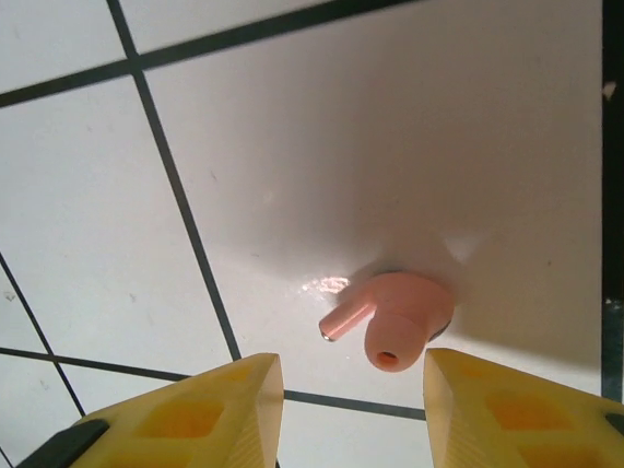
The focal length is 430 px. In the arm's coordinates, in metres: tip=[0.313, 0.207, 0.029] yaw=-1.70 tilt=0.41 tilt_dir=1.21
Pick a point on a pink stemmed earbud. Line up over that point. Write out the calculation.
Pink stemmed earbud: at (413, 307)
Spot straight below the gripper: (377, 328)
Gap right in the picture ≈ 0.011 m
Gap up in the picture ≈ 0.014 m
Picture right, in the arm's axes = (cos(yaw), sin(yaw)) = (cos(-1.70), sin(-1.70)) = (-0.129, -0.992)
Picture up, in the arm's axes = (-sin(yaw), cos(yaw)) = (0.992, -0.129)
Move = gap right × picture right + gap up × picture up = 0.011 × (-0.129, -0.992) + 0.014 × (0.992, -0.129) = (0.012, -0.013) m
Target = tip + move = (0.313, 0.207) + (0.012, -0.013) = (0.325, 0.194) m
Length of the move = √(0.012² + (-0.013)²) = 0.018 m
Lined up before moving (within 0.02 m)? 0.018 < 0.02, so yes
